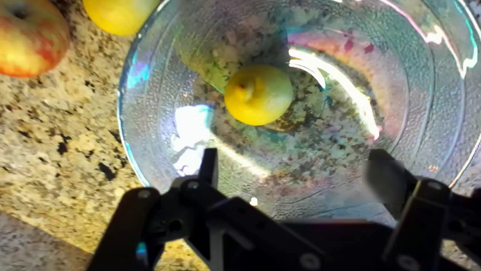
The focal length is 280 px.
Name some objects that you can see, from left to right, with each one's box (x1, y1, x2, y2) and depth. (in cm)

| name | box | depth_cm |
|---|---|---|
| red yellow apple | [0, 0, 70, 77] | 24.0 |
| yellow lemon | [83, 0, 159, 35] | 23.7 |
| clear glass bowl | [118, 0, 481, 219] | 25.6 |
| yellow lemon | [224, 65, 293, 126] | 25.4 |

